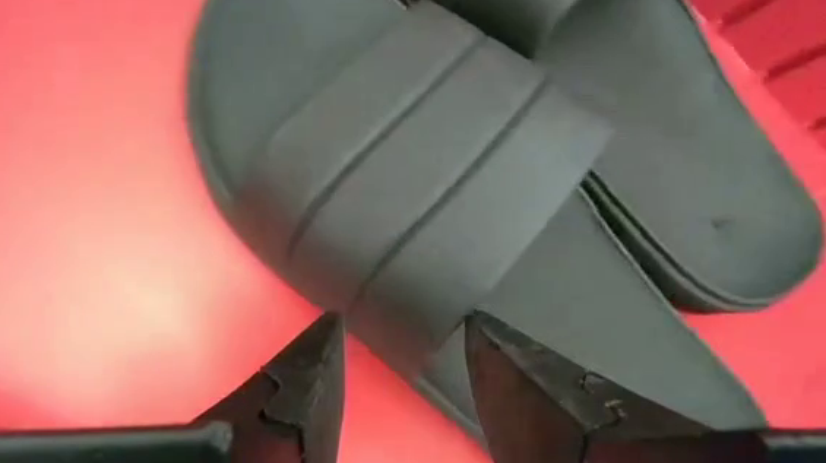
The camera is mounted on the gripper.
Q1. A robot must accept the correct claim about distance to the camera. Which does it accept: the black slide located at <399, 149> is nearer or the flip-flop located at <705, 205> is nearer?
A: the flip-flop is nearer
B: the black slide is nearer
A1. B

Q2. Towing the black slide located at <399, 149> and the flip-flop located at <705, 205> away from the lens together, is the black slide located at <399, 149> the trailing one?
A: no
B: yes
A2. B

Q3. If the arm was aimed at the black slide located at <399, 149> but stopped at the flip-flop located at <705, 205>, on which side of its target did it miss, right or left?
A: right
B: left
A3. A

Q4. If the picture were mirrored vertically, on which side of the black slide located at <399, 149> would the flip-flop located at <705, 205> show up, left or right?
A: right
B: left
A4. A

